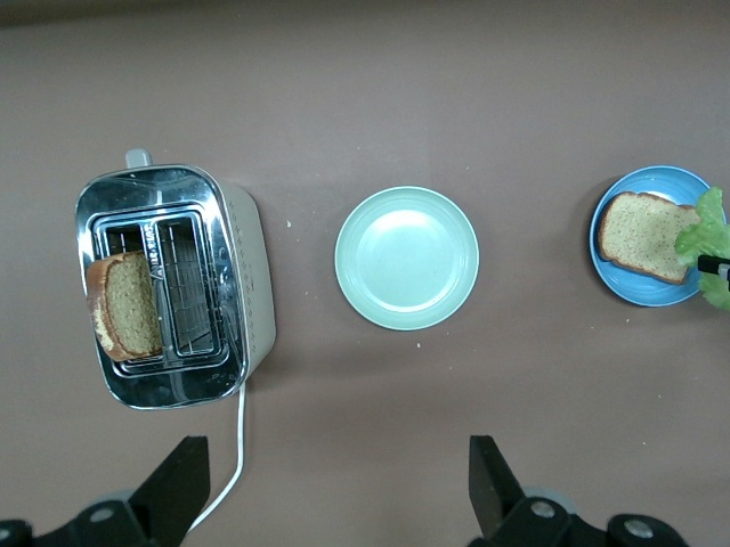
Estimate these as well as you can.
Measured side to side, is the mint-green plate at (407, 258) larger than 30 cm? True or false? false
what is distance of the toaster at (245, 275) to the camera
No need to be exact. I'd say 48 cm.
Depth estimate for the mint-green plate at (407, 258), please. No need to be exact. Close to 62 cm.
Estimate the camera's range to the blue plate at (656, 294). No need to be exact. 63 cm.
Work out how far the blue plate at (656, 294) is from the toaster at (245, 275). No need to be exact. Straight line: 57 cm.
